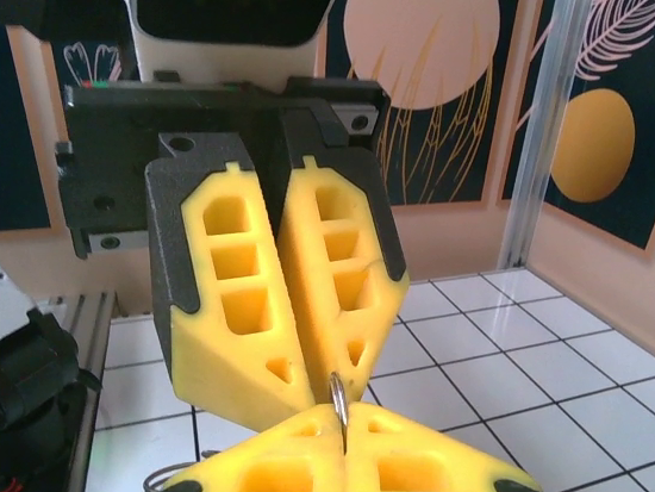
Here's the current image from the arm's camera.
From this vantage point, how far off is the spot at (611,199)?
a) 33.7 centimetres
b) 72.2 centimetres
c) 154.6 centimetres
b

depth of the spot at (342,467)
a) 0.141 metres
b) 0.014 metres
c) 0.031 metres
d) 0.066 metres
d

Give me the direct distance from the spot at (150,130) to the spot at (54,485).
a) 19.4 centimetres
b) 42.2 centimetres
b

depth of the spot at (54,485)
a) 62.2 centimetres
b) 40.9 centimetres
b

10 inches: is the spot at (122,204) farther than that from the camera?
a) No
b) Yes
a

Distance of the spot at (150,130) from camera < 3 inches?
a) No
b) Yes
a

